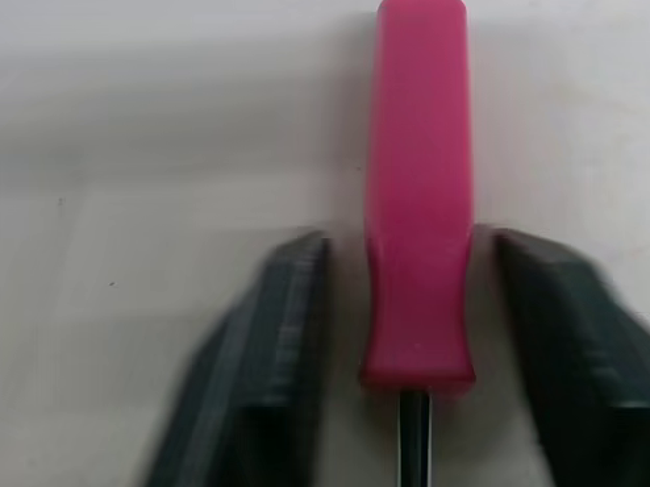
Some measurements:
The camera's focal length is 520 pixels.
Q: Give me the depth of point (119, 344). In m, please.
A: 0.108
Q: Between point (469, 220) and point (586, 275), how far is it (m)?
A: 0.026
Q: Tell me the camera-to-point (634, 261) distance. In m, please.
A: 0.102
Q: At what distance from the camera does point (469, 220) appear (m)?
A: 0.096
